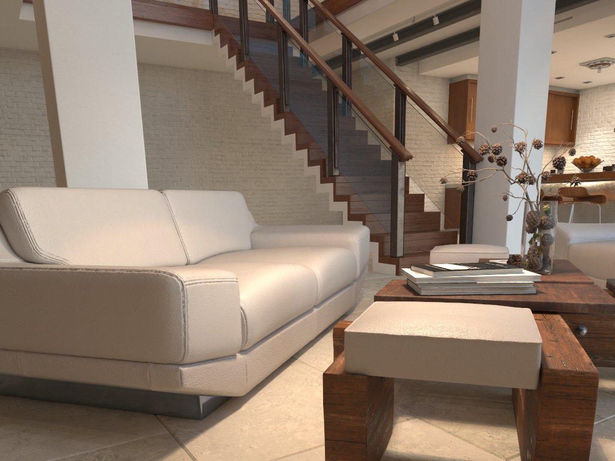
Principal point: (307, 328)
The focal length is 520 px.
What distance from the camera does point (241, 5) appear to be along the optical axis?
6.58m

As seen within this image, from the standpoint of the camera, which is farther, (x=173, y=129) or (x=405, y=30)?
(x=173, y=129)

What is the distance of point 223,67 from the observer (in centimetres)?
871

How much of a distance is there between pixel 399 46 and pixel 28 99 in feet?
18.7

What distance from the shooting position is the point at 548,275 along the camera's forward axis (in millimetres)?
1998

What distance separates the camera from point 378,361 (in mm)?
1136

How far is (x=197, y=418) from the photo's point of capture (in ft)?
5.57

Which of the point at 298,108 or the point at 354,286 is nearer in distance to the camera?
the point at 354,286

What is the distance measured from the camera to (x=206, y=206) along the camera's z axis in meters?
2.89

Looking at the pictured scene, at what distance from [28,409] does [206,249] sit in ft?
4.12

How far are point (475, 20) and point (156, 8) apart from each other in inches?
170

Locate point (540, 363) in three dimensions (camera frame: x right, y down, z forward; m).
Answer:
(0.48, 0.07, 1.07)

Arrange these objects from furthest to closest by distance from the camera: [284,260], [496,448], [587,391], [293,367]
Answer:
[284,260], [293,367], [496,448], [587,391]

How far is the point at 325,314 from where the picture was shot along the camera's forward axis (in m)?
2.62

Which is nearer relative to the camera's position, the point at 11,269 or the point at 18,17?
the point at 11,269

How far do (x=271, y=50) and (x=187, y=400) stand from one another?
5704 mm

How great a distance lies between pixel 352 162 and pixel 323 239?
2314 mm

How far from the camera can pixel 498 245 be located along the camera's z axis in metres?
4.98

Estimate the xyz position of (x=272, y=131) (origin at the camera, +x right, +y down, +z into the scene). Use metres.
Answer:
(-0.65, -3.64, 9.70)

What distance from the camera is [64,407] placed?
1.83 m

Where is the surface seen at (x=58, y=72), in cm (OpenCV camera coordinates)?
(-132, -136, 278)

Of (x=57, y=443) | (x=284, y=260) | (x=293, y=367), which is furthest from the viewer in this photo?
(x=284, y=260)

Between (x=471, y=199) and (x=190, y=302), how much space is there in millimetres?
4362
